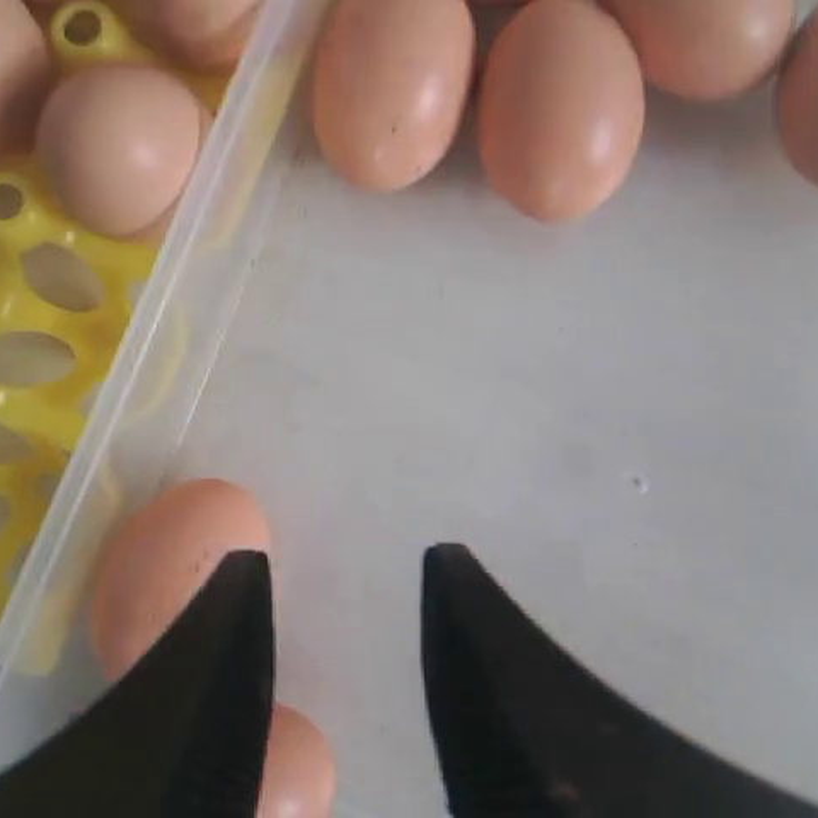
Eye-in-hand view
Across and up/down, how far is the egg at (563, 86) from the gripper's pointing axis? right 5.7 centimetres / up 6.8 centimetres
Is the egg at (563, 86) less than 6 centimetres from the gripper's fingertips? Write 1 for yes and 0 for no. 0
